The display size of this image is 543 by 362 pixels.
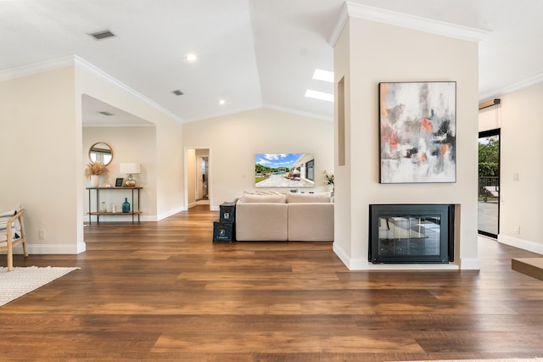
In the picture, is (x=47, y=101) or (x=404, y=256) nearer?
(x=404, y=256)

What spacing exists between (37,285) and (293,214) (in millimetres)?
3521

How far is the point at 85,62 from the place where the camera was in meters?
4.55

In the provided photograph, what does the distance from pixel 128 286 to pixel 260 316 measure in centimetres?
154

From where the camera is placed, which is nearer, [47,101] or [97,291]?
[97,291]

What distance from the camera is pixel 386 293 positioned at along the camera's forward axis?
9.59 ft

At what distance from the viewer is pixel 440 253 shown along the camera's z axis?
12.0 ft

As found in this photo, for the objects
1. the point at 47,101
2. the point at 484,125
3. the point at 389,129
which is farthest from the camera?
the point at 484,125

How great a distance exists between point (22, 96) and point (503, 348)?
6130mm

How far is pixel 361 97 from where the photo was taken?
11.9 ft

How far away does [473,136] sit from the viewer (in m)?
3.61

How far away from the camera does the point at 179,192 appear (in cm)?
939

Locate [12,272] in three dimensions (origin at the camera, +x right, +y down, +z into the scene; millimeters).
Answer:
(-3044, 1076, 3611)

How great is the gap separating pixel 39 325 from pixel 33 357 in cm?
50

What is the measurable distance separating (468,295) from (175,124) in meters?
8.20

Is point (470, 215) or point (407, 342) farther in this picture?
point (470, 215)

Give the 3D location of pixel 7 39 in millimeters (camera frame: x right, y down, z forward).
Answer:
(-3188, -1709, 3709)

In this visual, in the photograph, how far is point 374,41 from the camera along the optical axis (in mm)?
3609

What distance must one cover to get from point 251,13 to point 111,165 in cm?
561

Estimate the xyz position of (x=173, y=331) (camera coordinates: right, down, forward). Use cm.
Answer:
(-71, 109, 223)

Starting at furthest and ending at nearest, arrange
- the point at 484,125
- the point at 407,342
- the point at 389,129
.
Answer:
1. the point at 484,125
2. the point at 389,129
3. the point at 407,342

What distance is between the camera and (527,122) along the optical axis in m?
4.67

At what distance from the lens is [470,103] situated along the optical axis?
3.62m
